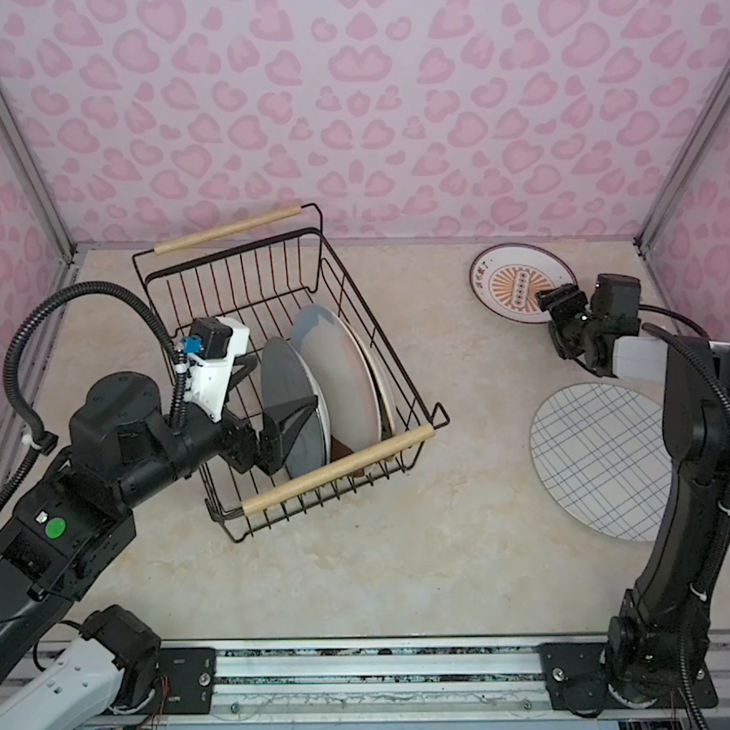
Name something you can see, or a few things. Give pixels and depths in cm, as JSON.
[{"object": "white star cartoon plate", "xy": [376, 380], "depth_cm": 78.5}, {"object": "pastel abstract pattern plate", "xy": [347, 362], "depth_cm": 80.7}, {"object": "aluminium base rail", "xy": [412, 680], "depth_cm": 75.8}]
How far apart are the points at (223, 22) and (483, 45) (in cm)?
40.6
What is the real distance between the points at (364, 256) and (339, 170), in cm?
18.0
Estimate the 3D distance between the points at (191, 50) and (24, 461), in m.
0.683
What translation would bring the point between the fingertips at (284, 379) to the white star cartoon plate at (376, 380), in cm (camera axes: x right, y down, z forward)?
11.0, 1.9, 13.2
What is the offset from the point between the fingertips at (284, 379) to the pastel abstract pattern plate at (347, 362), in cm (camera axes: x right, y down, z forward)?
7.3, -0.1, 15.4
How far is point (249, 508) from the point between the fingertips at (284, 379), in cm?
16.3
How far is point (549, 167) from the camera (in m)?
1.135
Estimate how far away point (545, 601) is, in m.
0.812
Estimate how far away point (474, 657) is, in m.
0.774
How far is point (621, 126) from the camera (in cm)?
106.9
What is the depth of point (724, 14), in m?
0.917
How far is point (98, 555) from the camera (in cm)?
47.1
